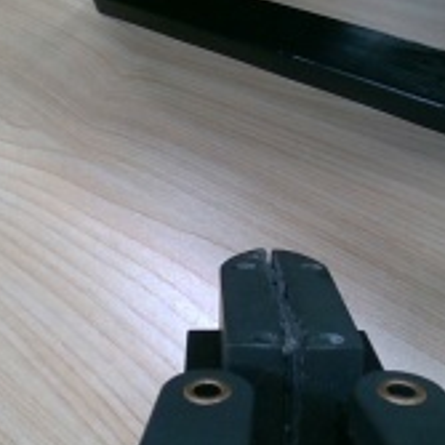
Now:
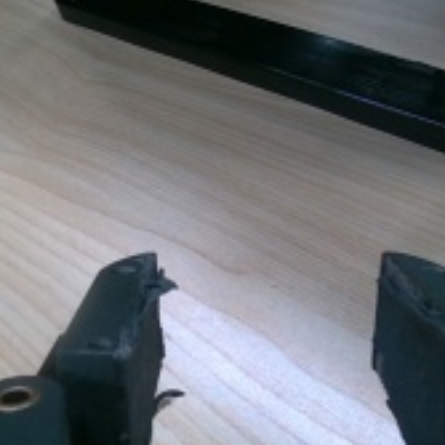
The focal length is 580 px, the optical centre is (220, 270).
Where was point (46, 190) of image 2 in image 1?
[85, 190]
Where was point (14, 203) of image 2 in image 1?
[53, 203]
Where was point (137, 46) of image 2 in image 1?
[175, 39]
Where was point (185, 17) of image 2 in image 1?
[226, 9]
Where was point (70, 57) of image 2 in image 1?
[106, 50]
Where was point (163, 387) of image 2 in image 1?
hidden
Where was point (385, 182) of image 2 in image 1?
[441, 186]
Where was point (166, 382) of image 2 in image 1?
hidden
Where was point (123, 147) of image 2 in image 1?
[164, 146]
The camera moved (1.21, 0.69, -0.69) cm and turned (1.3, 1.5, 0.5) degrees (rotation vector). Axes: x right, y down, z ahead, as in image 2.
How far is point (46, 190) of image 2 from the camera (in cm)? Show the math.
Match in image 1: (85, 190)
Lens distortion: small
Corrected for the turn = (85, 190) rotated by (-1.3, -1.5, -0.5) degrees = (69, 204)
Disparity in x = 69 - 46 = 23 px
Pixels from centre = 69 - 220 = -151 px
Depth = (focal length * move right - pixels from centre * move ahead) / disparity = (580 * 1.21 - (-151) * (-0.69)) / 23 = (701.8 - 104.19) / 23 = 597.61 / 23 = 26.0 cm
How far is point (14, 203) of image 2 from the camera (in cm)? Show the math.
Match in image 1: (53, 203)
Lens distortion: small
Corrected for the turn = (53, 203) rotated by (-1.3, -1.5, -0.5) degrees = (36, 217)
Disparity in x = 36 - 14 = 22 px
Pixels from centre = 36 - 220 = -184 px
Depth = (focal length * move right - pixels from centre * move ahead) / disparity = (580 * 1.21 - (-184) * (-0.69)) / 22 = (701.8 - 126.96) / 22 = 574.84 / 22 = 26.1 cm
